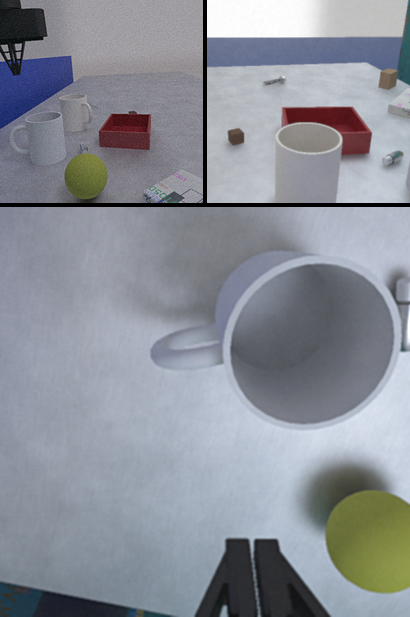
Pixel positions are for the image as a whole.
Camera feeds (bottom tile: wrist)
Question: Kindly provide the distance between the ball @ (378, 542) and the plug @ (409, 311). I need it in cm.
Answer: 13.9 cm or so.

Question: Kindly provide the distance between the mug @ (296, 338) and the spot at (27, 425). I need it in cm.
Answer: 19.0 cm or so.

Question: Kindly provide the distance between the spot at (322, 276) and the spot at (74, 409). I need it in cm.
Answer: 18.0 cm or so.

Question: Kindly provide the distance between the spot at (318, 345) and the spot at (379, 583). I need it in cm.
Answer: 15.3 cm or so.

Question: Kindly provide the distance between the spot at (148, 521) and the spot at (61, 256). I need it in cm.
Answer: 19.4 cm or so.

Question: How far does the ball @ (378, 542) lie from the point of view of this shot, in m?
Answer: Looks like 0.262 m.

